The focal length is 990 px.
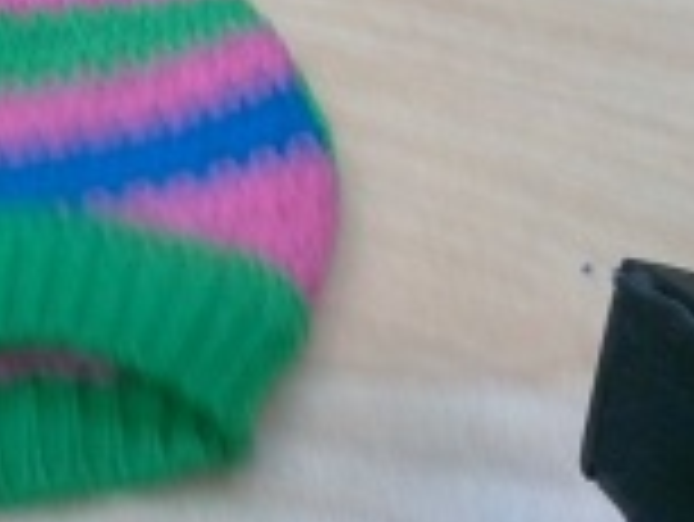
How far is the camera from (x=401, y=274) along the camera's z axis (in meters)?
0.168

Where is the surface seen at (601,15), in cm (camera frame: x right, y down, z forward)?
(4.8, -4.9, 21.3)

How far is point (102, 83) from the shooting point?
0.163 m

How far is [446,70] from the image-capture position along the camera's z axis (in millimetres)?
196

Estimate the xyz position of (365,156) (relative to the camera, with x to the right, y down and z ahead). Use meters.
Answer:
(0.002, -0.018, 0.180)

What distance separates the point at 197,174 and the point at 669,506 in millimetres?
89

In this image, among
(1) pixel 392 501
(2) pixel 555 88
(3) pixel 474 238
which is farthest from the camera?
(2) pixel 555 88

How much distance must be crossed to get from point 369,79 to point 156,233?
0.061 meters

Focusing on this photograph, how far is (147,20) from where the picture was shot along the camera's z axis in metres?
0.174

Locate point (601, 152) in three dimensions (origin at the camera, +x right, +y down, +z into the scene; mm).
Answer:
(43, -19, 192)

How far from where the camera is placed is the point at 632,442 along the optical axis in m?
0.098

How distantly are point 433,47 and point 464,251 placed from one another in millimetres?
48

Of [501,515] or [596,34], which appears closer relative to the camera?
[501,515]

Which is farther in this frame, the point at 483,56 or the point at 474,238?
the point at 483,56

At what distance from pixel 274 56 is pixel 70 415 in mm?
76

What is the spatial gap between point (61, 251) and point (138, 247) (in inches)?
0.47

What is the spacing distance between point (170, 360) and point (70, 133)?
4.4 centimetres

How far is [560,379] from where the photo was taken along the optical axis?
0.163m

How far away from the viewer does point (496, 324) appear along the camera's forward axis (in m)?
0.166

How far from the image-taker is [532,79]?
0.654 feet

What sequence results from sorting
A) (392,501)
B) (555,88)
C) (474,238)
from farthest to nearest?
(555,88) → (474,238) → (392,501)

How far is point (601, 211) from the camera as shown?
0.184m
